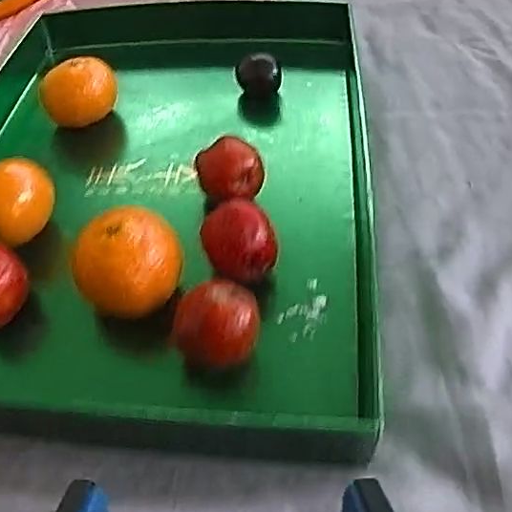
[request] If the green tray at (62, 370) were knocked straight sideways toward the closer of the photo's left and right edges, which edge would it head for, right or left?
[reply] left
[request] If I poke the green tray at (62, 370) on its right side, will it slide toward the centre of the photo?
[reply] no
